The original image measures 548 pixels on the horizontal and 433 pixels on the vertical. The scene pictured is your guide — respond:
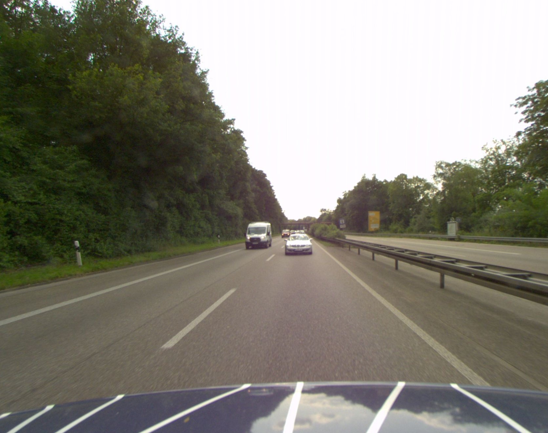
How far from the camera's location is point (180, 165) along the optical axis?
1077 inches

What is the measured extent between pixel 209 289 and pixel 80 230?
10.9 metres

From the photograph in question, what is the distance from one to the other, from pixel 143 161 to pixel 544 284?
81.2 feet

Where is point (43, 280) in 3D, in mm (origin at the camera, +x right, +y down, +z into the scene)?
(-7703, 2192, 10773)

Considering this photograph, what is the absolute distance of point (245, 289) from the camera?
879 centimetres

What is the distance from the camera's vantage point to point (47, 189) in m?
14.8

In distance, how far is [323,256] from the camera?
1836 cm

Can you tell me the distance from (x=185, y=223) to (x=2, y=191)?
62.7 ft

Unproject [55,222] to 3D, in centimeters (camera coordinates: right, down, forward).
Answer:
(-1003, 34, 1490)

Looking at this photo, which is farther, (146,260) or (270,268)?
(146,260)

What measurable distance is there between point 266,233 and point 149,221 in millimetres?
9709

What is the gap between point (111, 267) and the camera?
48.0 feet

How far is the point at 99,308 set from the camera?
7312mm

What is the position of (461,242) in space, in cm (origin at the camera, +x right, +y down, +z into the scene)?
(2239, 310, 3353)

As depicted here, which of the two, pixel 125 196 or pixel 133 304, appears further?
pixel 125 196

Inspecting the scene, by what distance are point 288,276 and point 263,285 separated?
175 centimetres

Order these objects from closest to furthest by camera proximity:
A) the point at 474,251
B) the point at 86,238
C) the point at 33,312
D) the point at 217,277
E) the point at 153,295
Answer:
the point at 33,312 < the point at 153,295 < the point at 217,277 < the point at 86,238 < the point at 474,251

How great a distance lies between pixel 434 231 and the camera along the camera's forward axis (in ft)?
147

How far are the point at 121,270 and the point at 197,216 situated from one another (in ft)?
67.7

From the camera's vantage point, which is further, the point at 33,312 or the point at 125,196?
the point at 125,196

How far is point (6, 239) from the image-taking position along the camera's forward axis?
12.8 m

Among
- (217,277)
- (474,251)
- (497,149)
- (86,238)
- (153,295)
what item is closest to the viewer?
(153,295)

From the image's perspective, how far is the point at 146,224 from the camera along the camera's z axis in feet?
79.6
